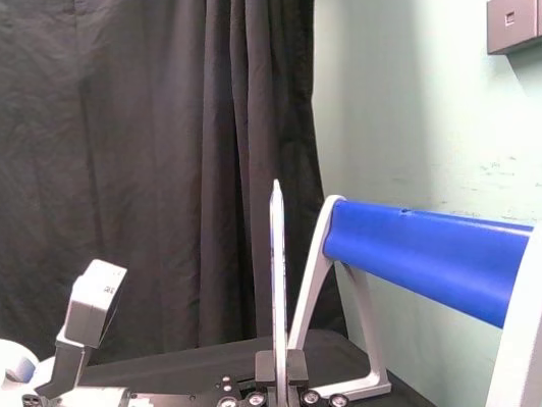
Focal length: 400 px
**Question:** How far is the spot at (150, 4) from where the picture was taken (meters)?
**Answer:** The camera is 1.118 meters from the spot at (150, 4).

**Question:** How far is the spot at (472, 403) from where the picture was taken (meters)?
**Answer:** The camera is 0.815 meters from the spot at (472, 403).

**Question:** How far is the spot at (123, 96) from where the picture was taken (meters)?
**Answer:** The camera is 1.136 meters from the spot at (123, 96).

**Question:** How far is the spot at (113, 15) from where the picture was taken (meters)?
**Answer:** The camera is 1.125 meters from the spot at (113, 15).

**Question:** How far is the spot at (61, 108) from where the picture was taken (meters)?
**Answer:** The camera is 1.147 meters from the spot at (61, 108).

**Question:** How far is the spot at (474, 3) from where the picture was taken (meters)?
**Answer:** The camera is 0.745 meters from the spot at (474, 3).

